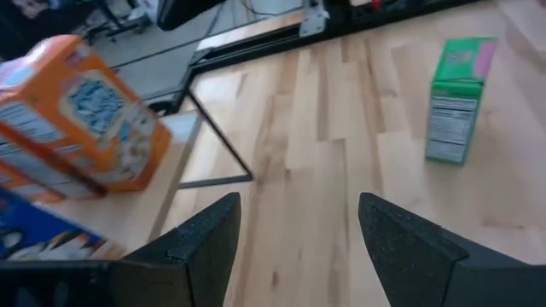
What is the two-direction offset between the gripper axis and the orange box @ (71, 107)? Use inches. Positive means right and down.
[-6.3, -0.8]

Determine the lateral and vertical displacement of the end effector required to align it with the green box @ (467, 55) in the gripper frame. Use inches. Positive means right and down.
[6.6, -2.2]

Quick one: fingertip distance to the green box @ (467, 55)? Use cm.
25.0

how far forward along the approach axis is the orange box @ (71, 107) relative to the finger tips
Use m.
0.105

